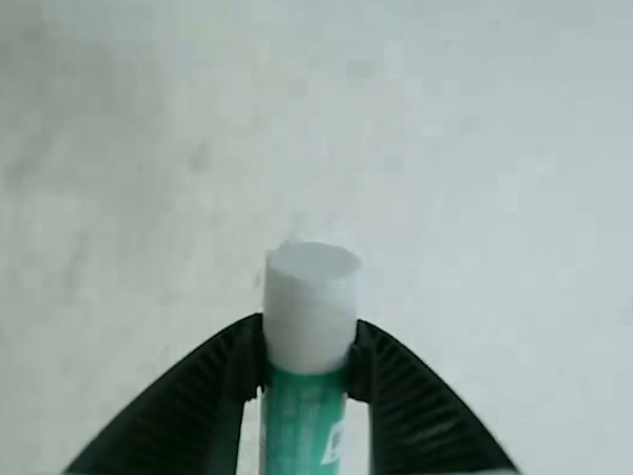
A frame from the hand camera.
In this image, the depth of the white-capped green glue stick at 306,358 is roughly 11.9 centimetres.
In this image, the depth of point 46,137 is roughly 22.2 centimetres.
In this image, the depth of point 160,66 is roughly 23.3 centimetres.
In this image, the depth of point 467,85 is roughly 28.1 centimetres.
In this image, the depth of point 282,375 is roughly 12.2 centimetres.
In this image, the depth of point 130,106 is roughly 23.1 centimetres.
